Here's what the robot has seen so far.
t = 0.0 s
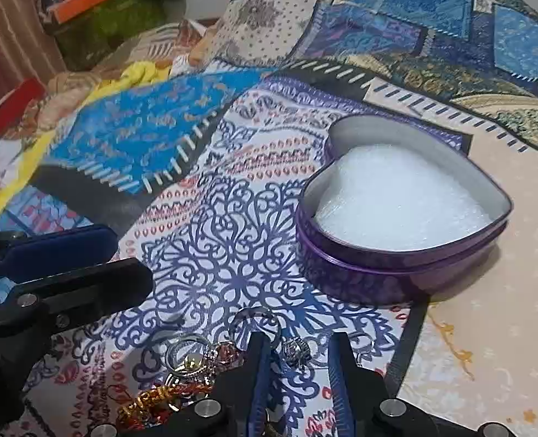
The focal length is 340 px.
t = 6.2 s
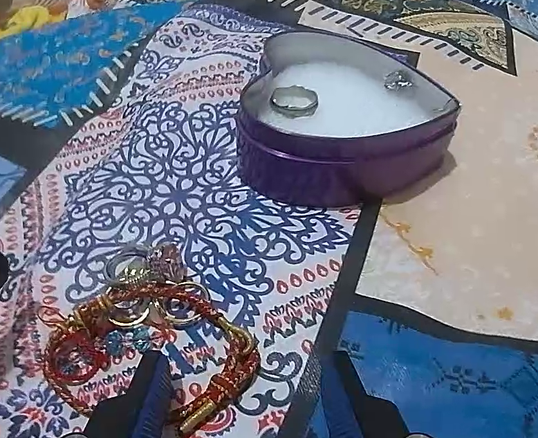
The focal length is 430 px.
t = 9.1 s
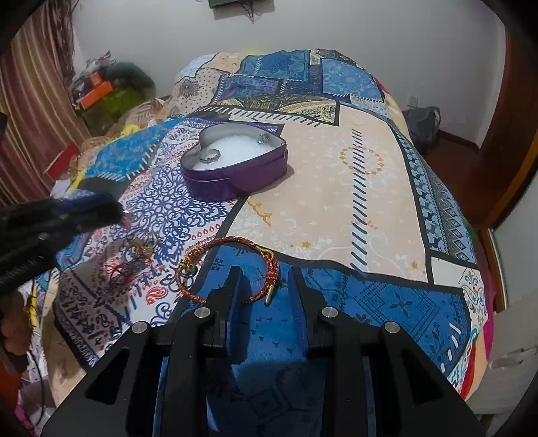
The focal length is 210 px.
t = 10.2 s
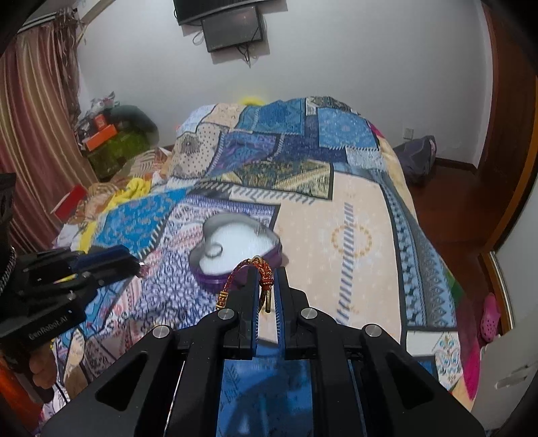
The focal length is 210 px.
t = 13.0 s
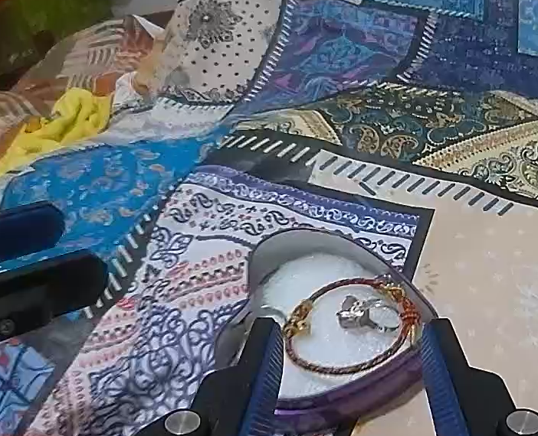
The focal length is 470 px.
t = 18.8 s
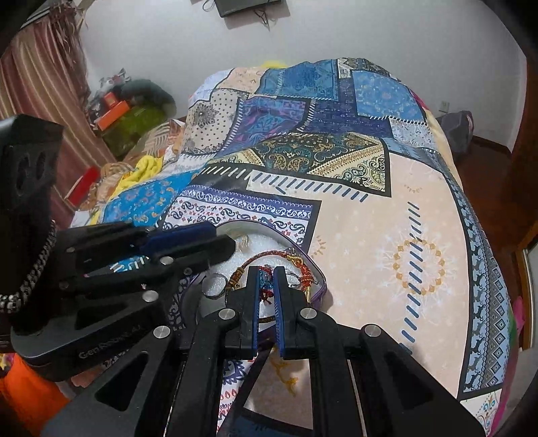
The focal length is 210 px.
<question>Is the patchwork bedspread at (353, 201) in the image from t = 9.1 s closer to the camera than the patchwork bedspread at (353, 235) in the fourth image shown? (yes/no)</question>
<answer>yes</answer>
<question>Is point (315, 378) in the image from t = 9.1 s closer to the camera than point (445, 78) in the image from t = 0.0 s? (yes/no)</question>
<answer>yes</answer>
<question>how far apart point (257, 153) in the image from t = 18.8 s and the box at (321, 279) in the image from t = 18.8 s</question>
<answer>18.1 cm</answer>
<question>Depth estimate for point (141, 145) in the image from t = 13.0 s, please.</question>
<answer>40.5 cm</answer>
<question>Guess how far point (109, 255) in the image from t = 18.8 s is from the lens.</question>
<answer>10.9 cm</answer>
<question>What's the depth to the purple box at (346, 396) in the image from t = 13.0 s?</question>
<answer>18.4 cm</answer>
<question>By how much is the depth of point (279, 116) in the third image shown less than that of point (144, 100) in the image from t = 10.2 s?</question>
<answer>109.7 cm</answer>
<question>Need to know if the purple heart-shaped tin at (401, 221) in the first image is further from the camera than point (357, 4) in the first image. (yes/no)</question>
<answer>no</answer>
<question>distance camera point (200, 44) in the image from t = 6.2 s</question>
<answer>26.4 cm</answer>
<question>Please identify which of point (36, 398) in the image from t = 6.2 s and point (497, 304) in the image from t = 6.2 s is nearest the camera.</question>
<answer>point (36, 398) in the image from t = 6.2 s</answer>
